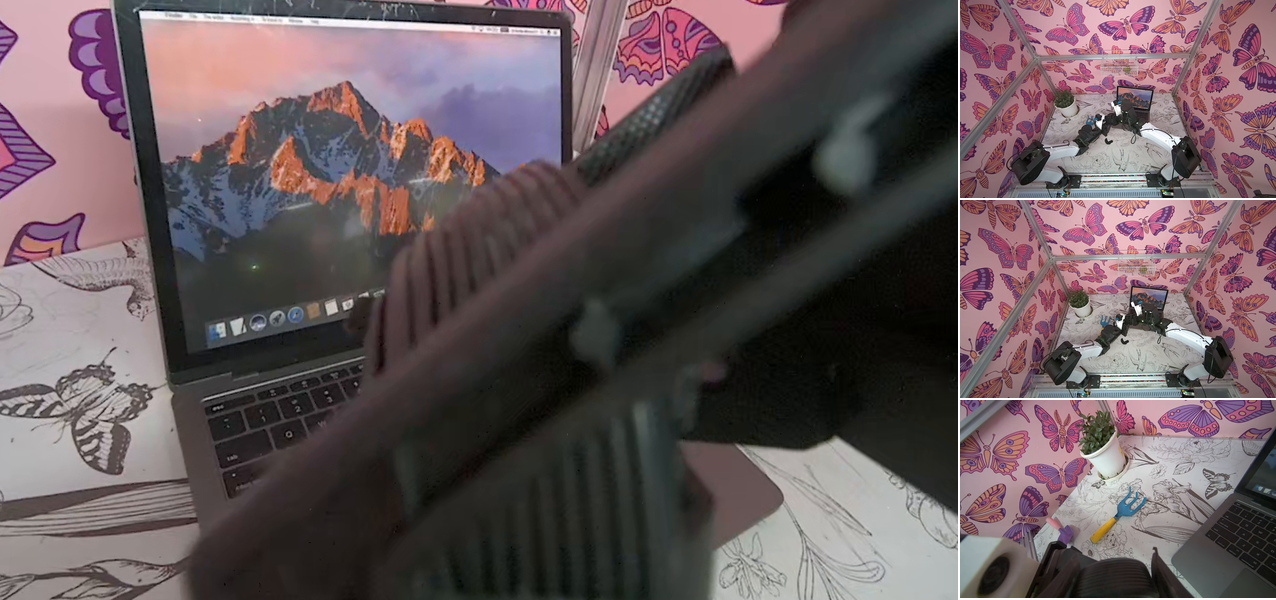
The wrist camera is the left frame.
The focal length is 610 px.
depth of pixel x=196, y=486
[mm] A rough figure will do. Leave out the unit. 314
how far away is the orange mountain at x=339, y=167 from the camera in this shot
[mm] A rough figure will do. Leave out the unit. 374
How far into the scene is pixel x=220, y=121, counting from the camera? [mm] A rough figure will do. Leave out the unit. 335
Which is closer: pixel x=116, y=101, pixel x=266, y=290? pixel x=266, y=290
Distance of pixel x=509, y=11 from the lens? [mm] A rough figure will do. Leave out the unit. 416
